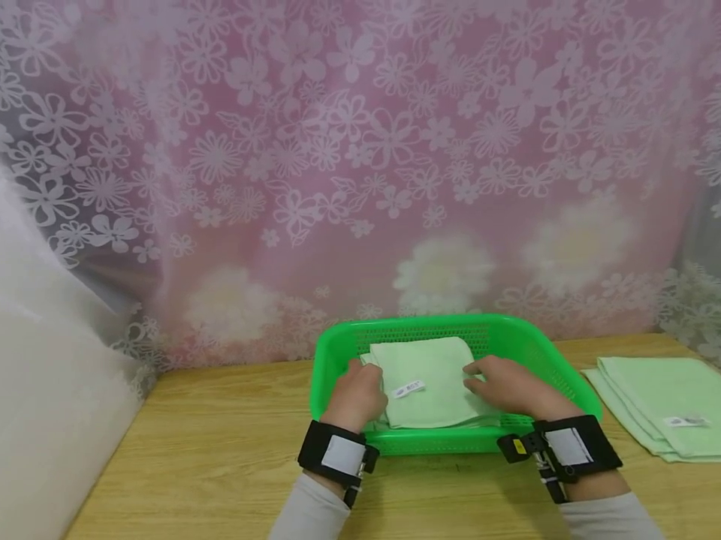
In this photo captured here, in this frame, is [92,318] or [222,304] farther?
[222,304]

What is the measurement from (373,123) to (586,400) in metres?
0.489

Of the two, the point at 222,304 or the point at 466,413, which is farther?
the point at 222,304

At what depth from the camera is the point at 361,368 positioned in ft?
1.549

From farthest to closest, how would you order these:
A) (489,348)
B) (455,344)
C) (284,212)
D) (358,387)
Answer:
(489,348) > (455,344) > (284,212) > (358,387)

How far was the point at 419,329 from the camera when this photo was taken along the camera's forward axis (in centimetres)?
67.7

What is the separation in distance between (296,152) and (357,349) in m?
0.399

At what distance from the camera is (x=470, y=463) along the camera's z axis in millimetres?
517

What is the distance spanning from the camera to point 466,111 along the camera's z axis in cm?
49.3

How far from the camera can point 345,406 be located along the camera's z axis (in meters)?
0.408

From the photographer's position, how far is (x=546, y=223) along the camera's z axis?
0.598 meters

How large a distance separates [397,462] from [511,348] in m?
0.286

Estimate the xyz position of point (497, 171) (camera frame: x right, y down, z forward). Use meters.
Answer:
(0.198, -0.159, 0.548)

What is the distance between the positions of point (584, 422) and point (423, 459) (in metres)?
0.236

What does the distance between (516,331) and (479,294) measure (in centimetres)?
9.0

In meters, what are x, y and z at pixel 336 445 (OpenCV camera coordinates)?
(-0.025, 0.199, 0.368)

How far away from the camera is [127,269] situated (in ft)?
1.747

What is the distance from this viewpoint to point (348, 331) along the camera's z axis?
664 mm

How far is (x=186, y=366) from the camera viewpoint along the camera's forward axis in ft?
2.350

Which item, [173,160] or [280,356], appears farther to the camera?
[280,356]

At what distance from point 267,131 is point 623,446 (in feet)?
2.239

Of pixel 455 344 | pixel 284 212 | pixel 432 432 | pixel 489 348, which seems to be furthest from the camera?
pixel 489 348

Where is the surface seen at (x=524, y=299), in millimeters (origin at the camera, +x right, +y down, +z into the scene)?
(295, 59, 684)
